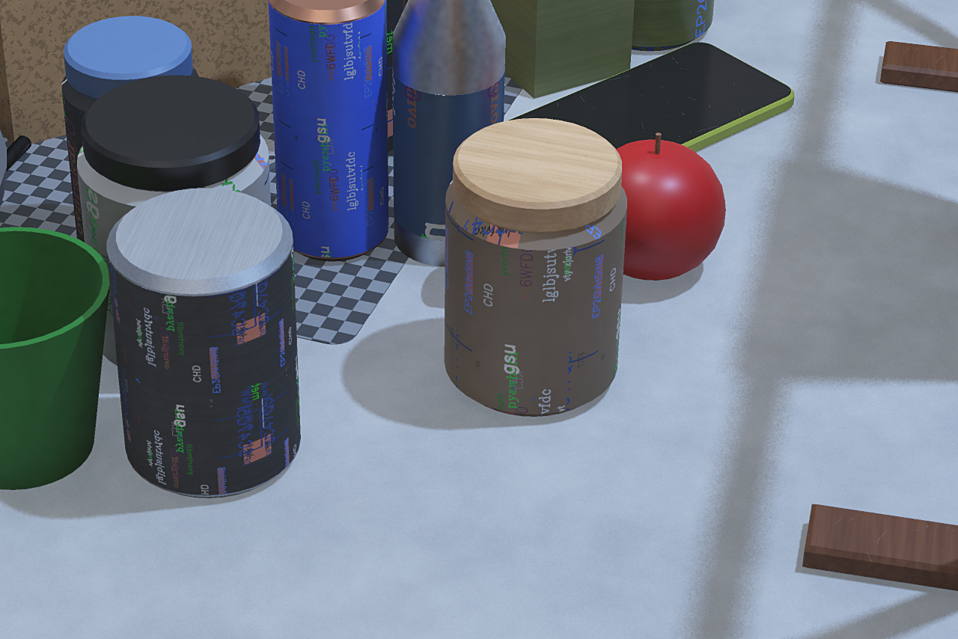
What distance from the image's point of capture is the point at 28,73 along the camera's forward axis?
116.6cm

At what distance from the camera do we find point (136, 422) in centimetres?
95.2

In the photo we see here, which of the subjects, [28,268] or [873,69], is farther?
[873,69]

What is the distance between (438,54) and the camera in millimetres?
1040

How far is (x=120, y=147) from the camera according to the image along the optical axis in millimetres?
968

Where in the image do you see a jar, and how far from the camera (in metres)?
(534, 266), 0.959 metres

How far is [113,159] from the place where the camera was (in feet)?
3.16

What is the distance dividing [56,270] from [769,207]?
365 mm

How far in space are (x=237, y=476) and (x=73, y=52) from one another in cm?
21.8

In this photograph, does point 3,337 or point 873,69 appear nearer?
point 3,337

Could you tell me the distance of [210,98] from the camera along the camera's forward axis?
3.286ft

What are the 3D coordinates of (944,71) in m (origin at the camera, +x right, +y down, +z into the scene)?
(0.248, -0.132, 1.241)

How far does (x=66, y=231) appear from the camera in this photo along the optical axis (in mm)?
1124

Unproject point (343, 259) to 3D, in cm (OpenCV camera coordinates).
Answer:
(-6.4, -2.9, 110.4)

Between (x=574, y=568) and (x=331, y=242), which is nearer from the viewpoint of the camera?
(x=574, y=568)

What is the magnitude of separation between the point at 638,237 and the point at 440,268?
0.331 feet

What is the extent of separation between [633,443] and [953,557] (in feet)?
0.49

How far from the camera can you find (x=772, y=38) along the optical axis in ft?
4.24
